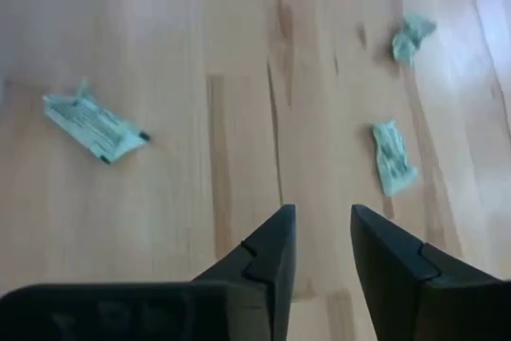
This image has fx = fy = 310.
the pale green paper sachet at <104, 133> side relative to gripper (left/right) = left
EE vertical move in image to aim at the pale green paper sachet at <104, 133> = up
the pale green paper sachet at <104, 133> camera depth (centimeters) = 17.6
